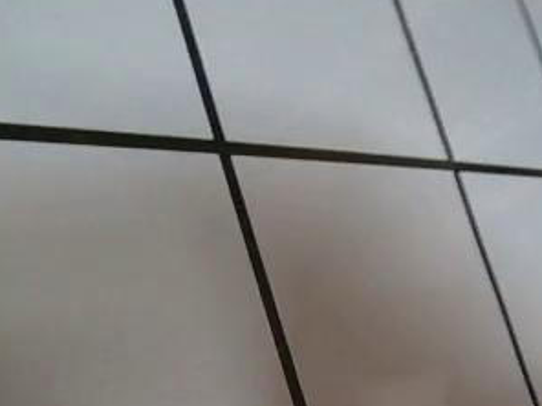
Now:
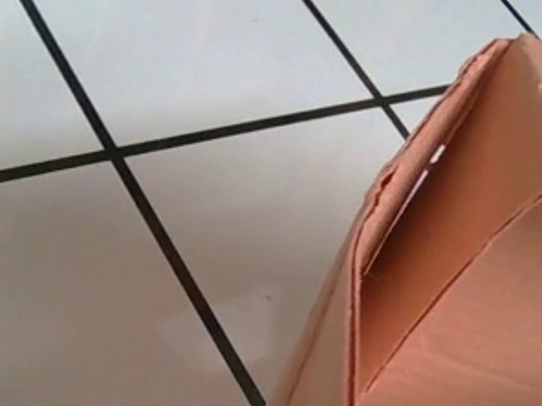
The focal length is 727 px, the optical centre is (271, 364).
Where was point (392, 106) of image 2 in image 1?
[461, 175]
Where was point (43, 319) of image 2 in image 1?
[134, 324]
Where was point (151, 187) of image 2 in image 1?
[251, 198]
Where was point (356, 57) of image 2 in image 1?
[438, 110]
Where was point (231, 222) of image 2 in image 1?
[318, 259]
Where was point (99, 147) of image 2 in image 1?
[209, 135]
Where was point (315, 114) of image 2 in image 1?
[399, 161]
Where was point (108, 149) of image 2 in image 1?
[218, 140]
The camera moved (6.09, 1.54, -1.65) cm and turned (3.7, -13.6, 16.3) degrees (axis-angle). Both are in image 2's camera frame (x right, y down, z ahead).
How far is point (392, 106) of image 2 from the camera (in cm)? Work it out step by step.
In image 1: (461, 175)
Lens distortion: small
With the camera's turn undone = (461, 175) rotated by (-3.7, 13.6, -16.3) degrees = (592, 136)
Parallax in x = 592 - 392 = 200 px
Pixels from centre = 592 - 271 = 321 px
Depth = (focal length * move right - pixels from centre * move ahead) / parallax = (727 * 6.09 - 321 * (-1.65)) / 200 = (4427.43 - (-529.65)) / 200 = 4957.08 / 200 = 24.8 cm
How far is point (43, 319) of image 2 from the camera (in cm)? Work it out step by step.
In image 1: (134, 324)
Lens distortion: small
With the camera's turn undone = (134, 324) rotated by (-3.7, 13.6, -16.3) degrees = (307, 386)
Parallax in x = 307 - 43 = 264 px
Pixels from centre = 307 - 271 = 36 px
Depth = (focal length * move right - pixels from centre * move ahead) / parallax = (727 * 6.09 - 36 * (-1.65)) / 264 = (4427.43 - (-59.4)) / 264 = 4486.83 / 264 = 17.0 cm
